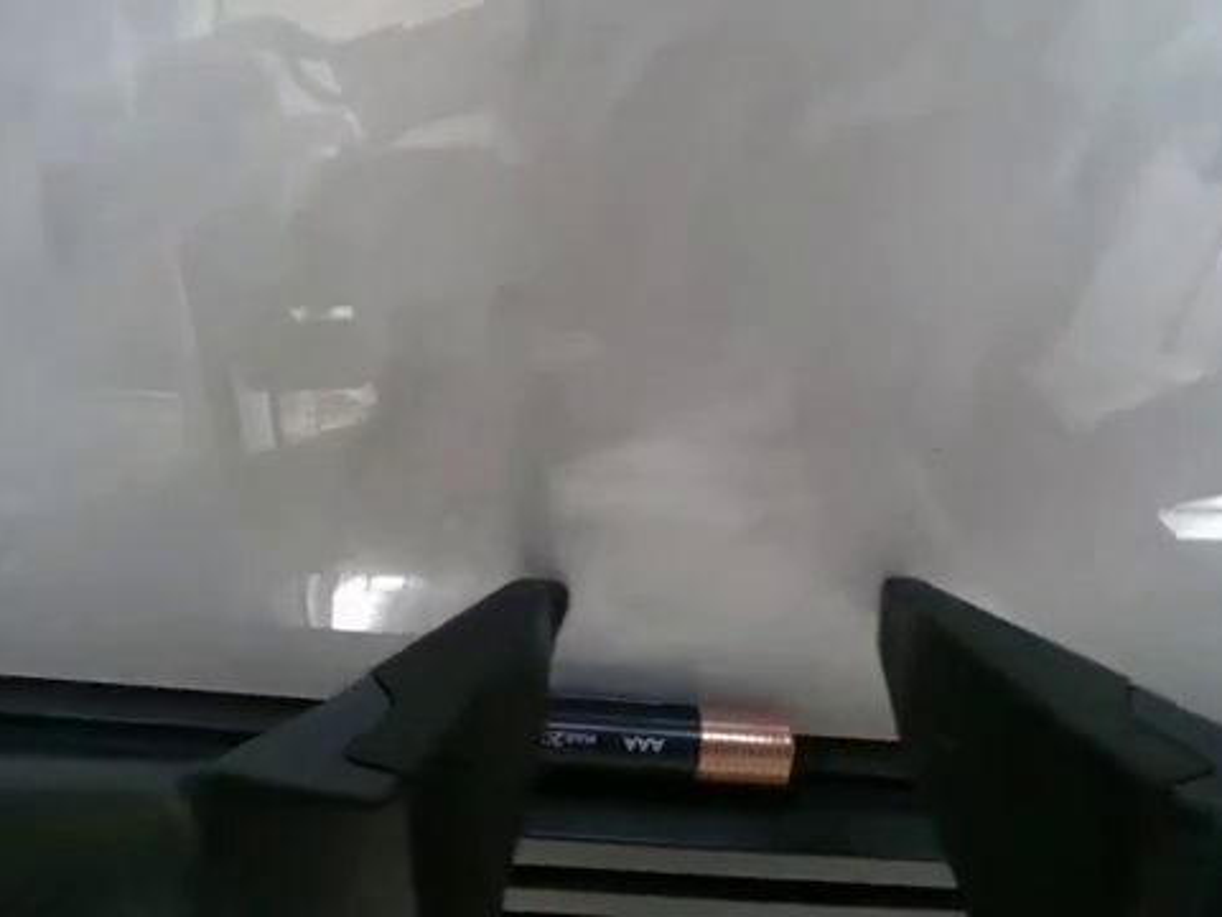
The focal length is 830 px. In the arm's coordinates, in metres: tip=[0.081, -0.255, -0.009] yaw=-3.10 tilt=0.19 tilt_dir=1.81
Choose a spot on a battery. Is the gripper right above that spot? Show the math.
Battery: pixel (668, 742)
Where the gripper would land: (687, 599)
Error right in the picture ≈ -0.003 m
Error up in the picture ≈ -0.020 m
Picture right, in the arm's axes = (cos(yaw), sin(yaw)) = (cos(-3.10), sin(-3.10)) = (-0.999, -0.042)
Picture up, in the arm's axes = (-sin(yaw), cos(yaw)) = (0.042, -0.999)
Move = error right * picture right + error up * picture up = -0.003 * (-0.999, -0.042) + (-0.020) * (0.042, -0.999) = (0.002, 0.020) m
New position = tip + move = (0.081, -0.255) + (0.002, 0.020) = (0.083, -0.235) m
Distance to move = sqrt(0.002^2 + 0.020^2) = 0.02010 m
Lined up (within 0.02 m)? 0.02010 >= 0.02, so no
